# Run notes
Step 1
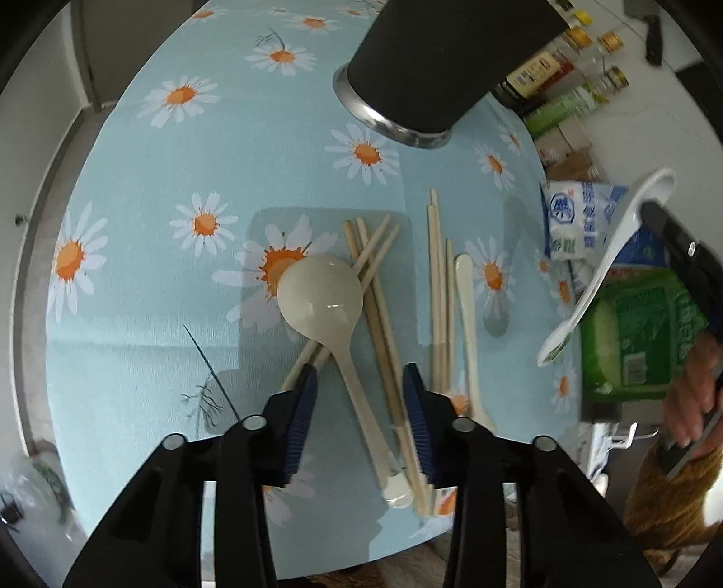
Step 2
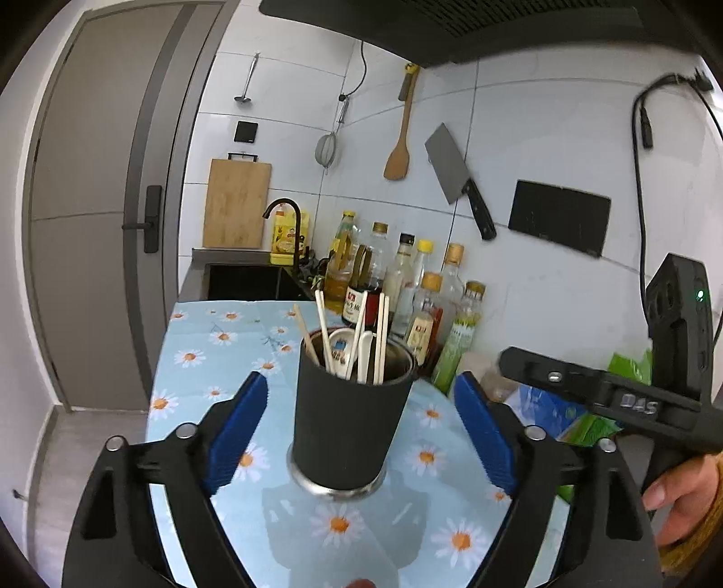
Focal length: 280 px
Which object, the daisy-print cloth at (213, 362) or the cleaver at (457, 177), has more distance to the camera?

Probably the cleaver.

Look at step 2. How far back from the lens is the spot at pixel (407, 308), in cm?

I'd say 55.7 centimeters.

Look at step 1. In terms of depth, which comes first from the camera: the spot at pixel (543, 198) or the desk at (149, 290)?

That would be the desk at (149, 290).

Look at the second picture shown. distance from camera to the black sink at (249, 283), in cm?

Looks like 106.9 centimeters.

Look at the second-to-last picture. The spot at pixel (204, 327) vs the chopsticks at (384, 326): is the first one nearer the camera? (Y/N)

Y

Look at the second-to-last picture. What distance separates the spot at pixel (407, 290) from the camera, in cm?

Approximately 16.8 centimeters.

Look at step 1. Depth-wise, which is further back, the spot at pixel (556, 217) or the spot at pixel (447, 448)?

The spot at pixel (556, 217) is the farther one.

